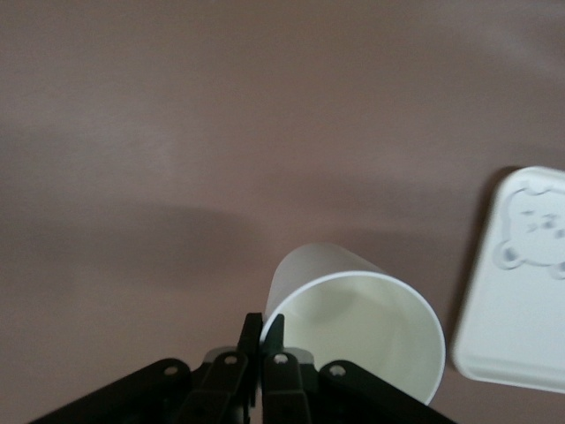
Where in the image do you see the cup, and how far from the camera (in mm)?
(357, 318), 213 mm

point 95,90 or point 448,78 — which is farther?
point 448,78

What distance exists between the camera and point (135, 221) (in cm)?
31.4

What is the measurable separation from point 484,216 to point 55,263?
413 mm

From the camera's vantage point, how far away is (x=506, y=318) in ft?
1.14

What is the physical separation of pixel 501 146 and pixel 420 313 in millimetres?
252

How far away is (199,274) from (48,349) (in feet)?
0.53

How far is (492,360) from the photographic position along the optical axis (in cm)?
35.1

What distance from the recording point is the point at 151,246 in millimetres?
318

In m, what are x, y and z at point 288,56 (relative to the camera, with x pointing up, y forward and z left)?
(0.141, 0.303, -0.003)

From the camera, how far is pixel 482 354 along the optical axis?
34.9cm

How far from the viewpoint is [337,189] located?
32.3 cm

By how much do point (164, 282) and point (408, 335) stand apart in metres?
0.23

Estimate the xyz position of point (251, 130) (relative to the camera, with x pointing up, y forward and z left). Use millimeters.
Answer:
(77, 310, 31)

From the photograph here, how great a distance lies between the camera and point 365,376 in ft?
0.36

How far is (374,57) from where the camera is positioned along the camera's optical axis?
1.013 ft

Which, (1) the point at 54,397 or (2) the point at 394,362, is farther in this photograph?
(1) the point at 54,397

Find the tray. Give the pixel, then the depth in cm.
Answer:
[516,283], 34.6 cm

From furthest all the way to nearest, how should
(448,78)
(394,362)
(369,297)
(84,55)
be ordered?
1. (448,78)
2. (84,55)
3. (369,297)
4. (394,362)
